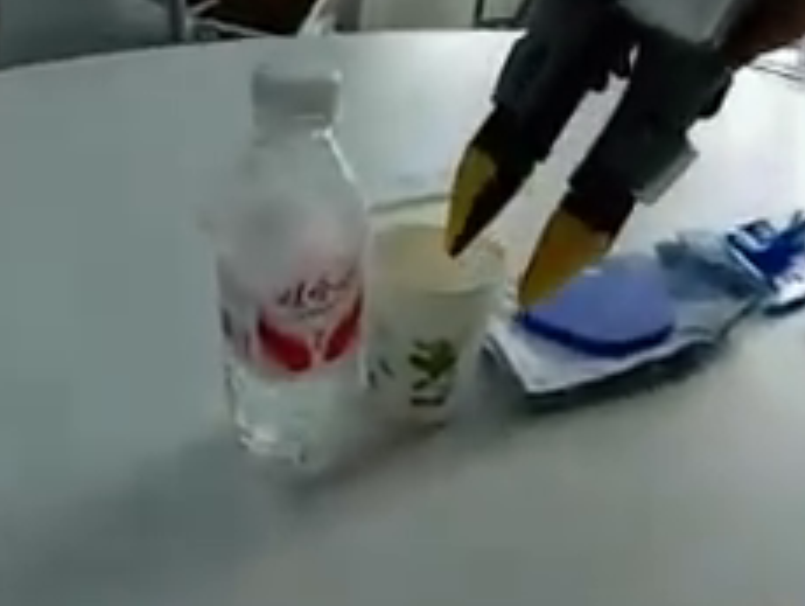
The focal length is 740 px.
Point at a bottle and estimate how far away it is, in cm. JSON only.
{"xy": [292, 222], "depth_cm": 26.2}
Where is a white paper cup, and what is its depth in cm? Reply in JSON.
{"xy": [432, 299], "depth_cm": 32.6}
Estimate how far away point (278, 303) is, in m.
0.271
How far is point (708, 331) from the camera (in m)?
0.462
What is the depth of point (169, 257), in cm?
47.0
